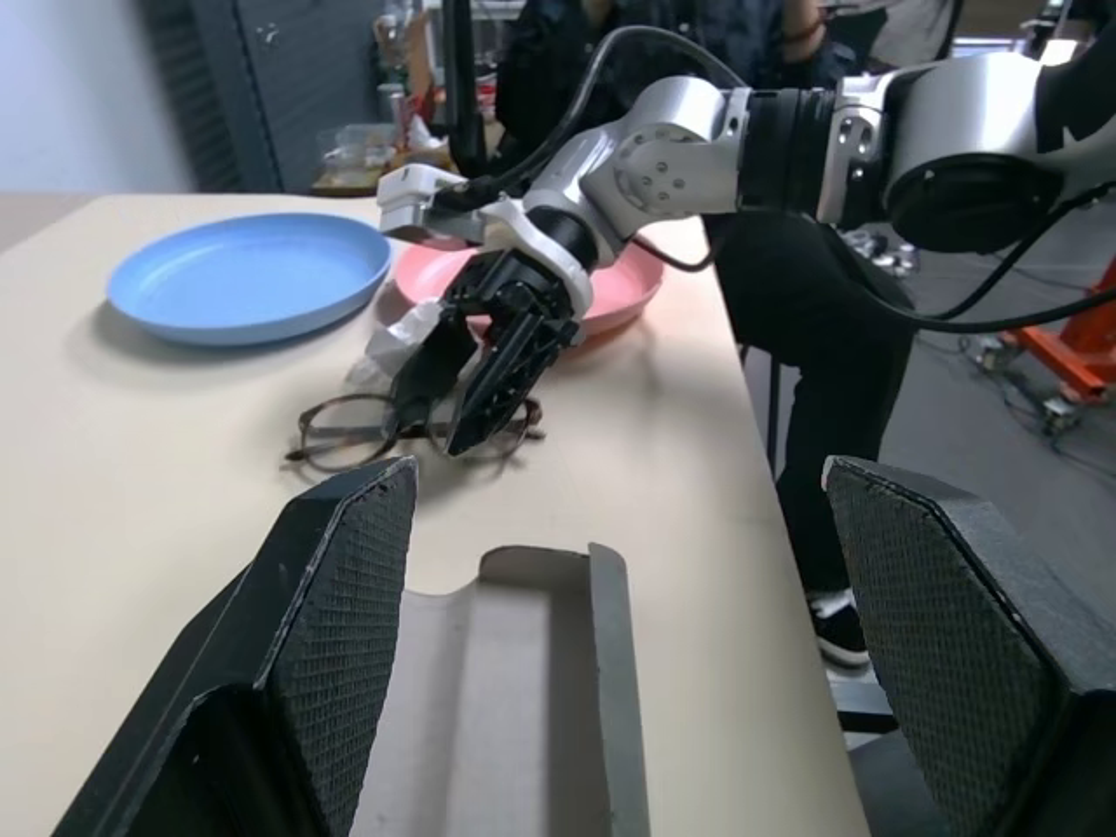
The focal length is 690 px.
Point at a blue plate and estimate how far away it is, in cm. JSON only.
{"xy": [257, 278], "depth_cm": 52.8}
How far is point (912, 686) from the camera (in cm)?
7.9
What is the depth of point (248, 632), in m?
0.062
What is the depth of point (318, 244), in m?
0.574
